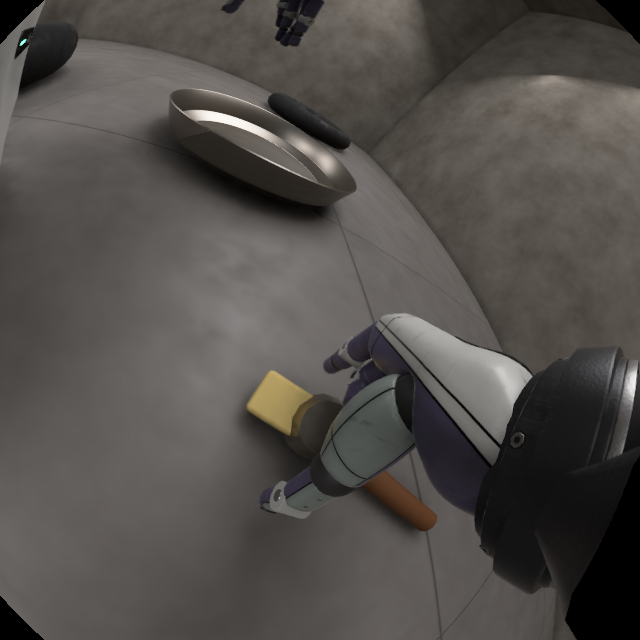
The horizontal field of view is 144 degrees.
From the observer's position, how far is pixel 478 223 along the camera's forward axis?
1.195 meters

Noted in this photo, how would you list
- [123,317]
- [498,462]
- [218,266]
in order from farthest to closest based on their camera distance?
[218,266]
[123,317]
[498,462]

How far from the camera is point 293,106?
881 millimetres

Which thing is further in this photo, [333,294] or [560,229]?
[560,229]

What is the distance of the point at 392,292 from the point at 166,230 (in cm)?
38.4

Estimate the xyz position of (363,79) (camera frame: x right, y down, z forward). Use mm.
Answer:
(400, -2211, 1572)

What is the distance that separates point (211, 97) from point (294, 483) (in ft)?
2.349

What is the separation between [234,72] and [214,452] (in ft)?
8.629

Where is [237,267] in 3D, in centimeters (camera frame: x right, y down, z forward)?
(-8.6, -5.5, 25.4)

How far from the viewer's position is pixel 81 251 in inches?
5.69

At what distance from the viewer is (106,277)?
154 mm

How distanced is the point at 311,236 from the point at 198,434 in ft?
1.076

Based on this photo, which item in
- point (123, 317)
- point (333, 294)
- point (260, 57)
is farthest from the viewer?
point (260, 57)

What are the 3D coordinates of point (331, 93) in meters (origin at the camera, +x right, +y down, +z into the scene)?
(0.106, -2.081, 1.684)

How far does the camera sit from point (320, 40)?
1.216 m

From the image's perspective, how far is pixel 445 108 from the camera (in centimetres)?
147.7

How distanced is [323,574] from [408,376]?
183mm

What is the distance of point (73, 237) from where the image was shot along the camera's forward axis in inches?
5.60

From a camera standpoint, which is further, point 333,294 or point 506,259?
point 506,259

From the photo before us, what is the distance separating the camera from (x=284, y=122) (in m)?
0.553

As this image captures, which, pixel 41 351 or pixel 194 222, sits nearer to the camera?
pixel 41 351

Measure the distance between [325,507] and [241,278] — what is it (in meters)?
0.226

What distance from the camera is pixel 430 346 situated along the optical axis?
8.1cm
